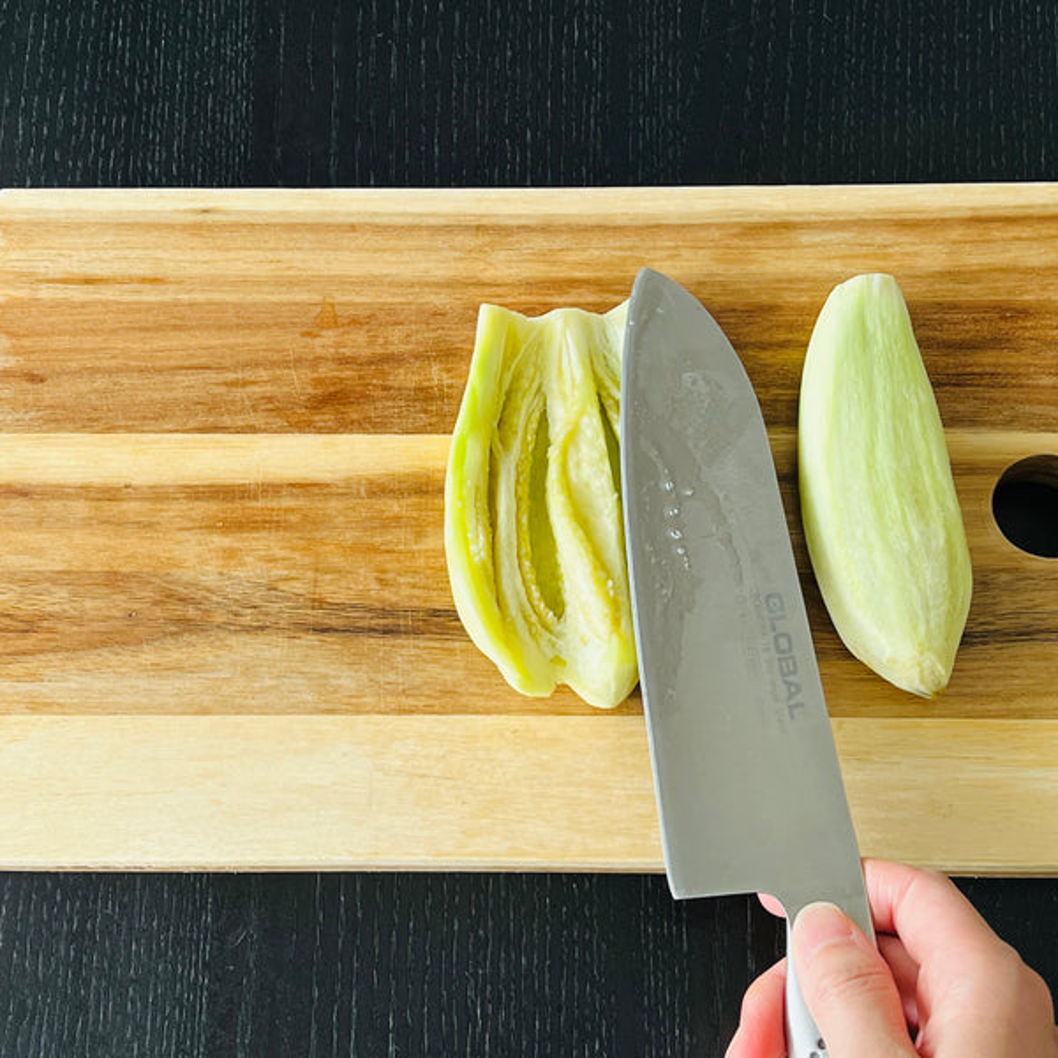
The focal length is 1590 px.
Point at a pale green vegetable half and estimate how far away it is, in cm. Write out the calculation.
Pixel: (880, 491)
Edges: (852, 279), (916, 692)
Size in the image = √((916 - 852)² + (692 - 279)²) = 418 px
Actual size ≈ 12.0 cm
Distance from the camera = focal length × actual size / size in the image = 1590 × 12.0 / 418 = 45.6 cm
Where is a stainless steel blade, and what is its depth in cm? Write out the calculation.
Pixel: (722, 625)
Edges: (658, 275), (790, 916)
Size in the image = √((790 - 658)² + (916 - 275)²) = 654 px
Actual size ≈ 17.8 cm
Distance from the camera = focal length × actual size / size in the image = 1590 × 17.8 / 654 = 43.3 cm
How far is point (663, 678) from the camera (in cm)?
42.8
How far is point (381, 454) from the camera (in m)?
0.489
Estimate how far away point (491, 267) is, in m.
0.504
